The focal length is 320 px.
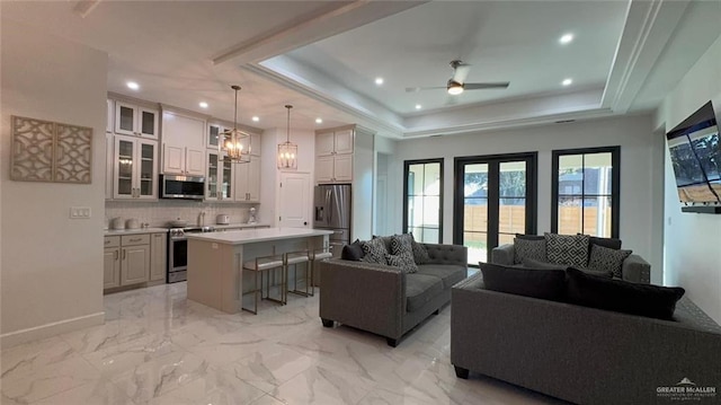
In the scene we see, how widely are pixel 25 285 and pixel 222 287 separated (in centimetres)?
171

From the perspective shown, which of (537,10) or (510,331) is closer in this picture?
(510,331)

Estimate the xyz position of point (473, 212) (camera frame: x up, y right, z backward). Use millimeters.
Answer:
(-209, 2334, -6680)

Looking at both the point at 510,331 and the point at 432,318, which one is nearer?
the point at 510,331

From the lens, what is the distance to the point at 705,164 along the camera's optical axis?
280 cm

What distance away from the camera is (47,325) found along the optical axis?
3078 mm

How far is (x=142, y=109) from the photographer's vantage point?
16.4 feet

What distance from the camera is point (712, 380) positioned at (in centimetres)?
178

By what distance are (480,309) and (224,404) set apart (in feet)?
6.23

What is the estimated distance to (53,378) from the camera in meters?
2.39

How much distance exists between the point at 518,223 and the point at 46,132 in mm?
6841

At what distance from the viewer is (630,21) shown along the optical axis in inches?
103

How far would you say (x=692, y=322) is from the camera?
74.9 inches

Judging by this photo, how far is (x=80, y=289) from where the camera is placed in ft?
10.8

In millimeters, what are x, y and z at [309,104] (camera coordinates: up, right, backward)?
(1472, -770, -4867)

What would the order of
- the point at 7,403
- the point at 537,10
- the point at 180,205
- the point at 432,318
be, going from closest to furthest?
the point at 7,403, the point at 537,10, the point at 432,318, the point at 180,205

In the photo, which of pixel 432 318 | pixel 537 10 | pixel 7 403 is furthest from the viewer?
pixel 432 318

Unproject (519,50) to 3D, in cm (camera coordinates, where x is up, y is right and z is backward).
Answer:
(177, 186, -378)

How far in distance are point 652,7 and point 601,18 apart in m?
0.81

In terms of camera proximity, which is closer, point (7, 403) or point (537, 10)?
point (7, 403)

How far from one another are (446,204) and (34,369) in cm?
631

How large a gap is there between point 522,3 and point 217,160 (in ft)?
17.0

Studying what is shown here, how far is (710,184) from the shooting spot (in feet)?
9.03
